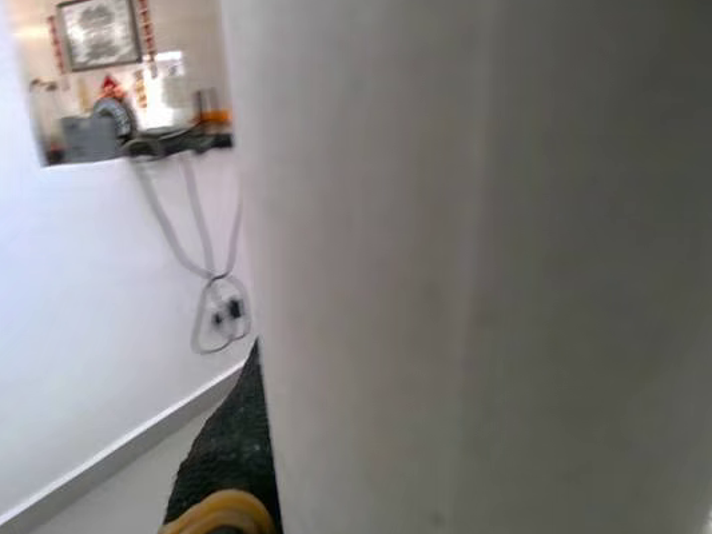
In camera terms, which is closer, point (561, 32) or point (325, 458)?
point (561, 32)

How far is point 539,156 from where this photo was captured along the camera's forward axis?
4.3 centimetres

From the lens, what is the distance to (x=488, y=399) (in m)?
0.052

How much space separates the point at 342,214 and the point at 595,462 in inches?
1.39

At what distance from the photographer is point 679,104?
0.135 ft

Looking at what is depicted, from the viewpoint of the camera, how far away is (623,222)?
0.044 m

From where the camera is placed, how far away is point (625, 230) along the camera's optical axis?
4.5 cm

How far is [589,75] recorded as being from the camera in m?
0.041

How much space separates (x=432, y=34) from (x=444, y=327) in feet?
0.083

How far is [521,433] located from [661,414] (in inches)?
0.54

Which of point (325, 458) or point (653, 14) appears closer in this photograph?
point (653, 14)

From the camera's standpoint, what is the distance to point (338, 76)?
0.047 m

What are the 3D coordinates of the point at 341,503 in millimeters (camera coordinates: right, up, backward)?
(-2, -27, -62)

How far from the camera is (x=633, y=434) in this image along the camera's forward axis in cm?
5.3

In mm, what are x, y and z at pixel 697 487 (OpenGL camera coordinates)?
(37, -24, -58)
